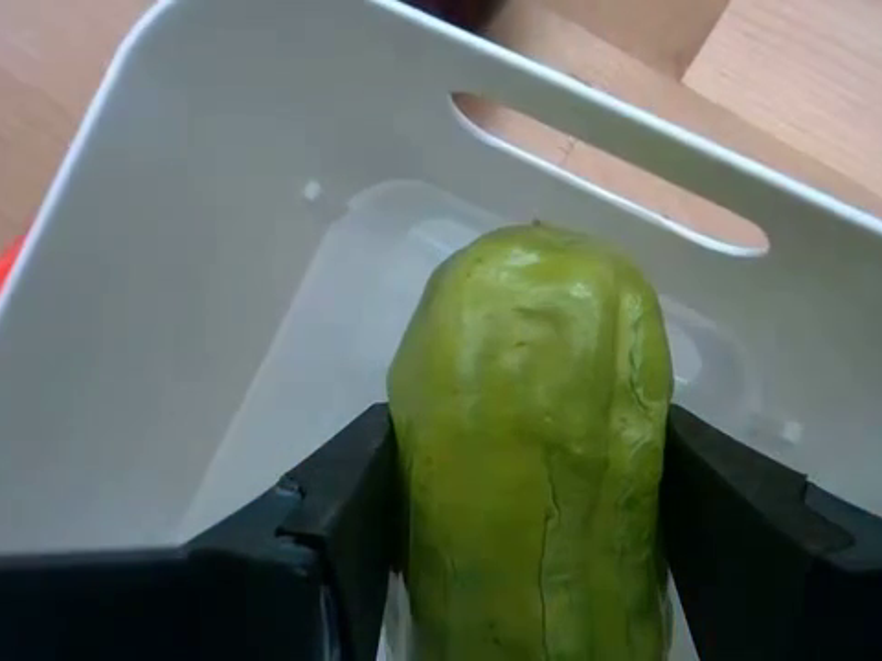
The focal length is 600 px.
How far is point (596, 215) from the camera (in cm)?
15.6
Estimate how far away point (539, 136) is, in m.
0.160
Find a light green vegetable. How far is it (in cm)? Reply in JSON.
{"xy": [533, 441], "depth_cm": 7.9}
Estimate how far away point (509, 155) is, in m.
0.156
